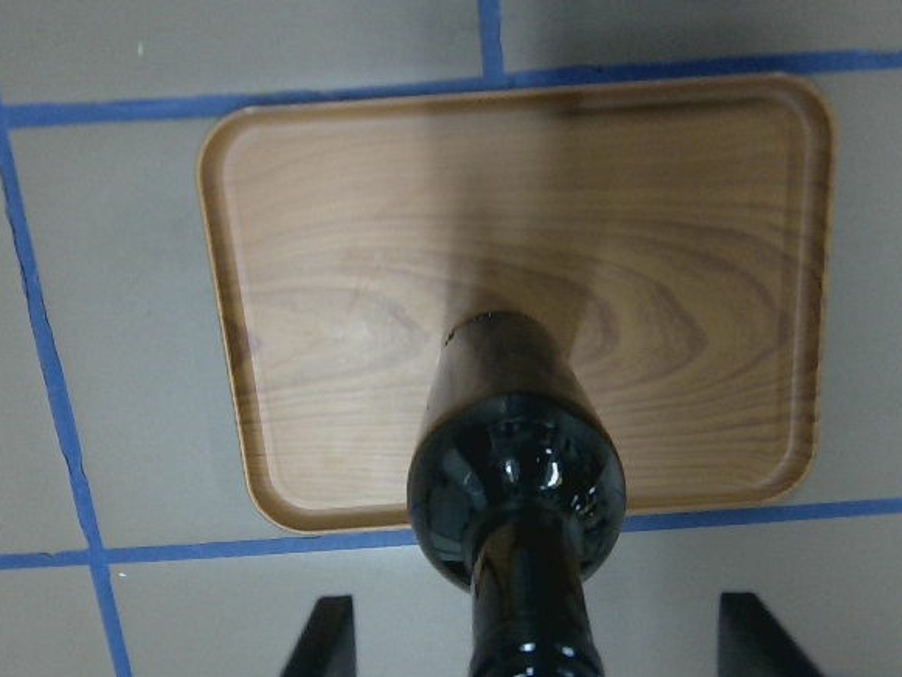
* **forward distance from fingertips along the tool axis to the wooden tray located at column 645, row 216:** 21 centimetres
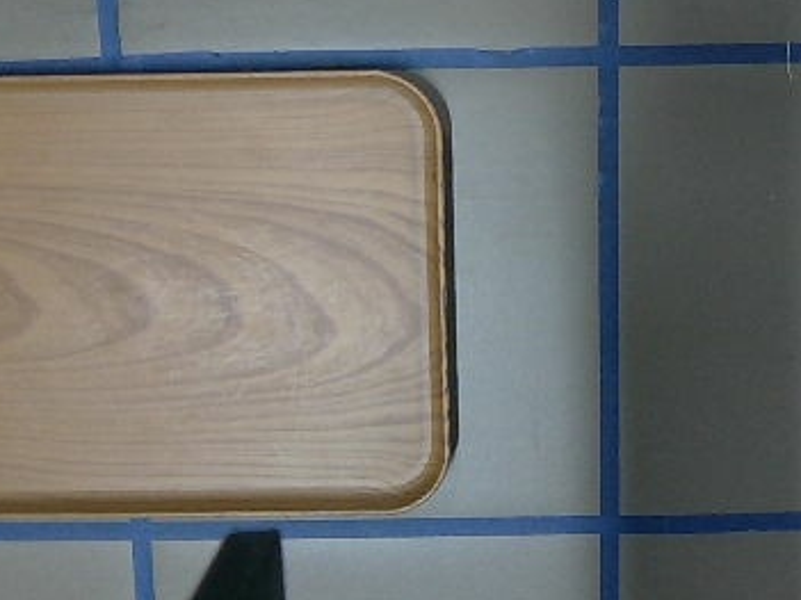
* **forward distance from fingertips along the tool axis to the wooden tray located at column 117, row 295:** 37 centimetres
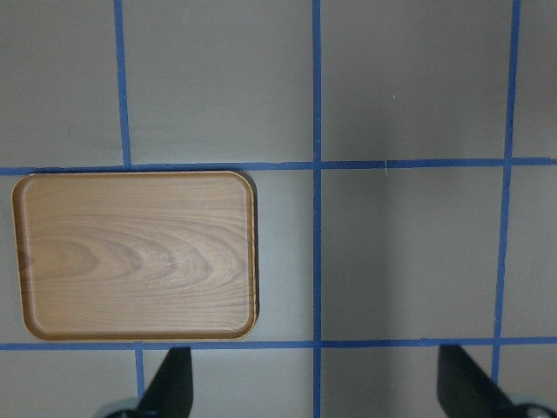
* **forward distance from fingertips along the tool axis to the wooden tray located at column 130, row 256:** 37 centimetres
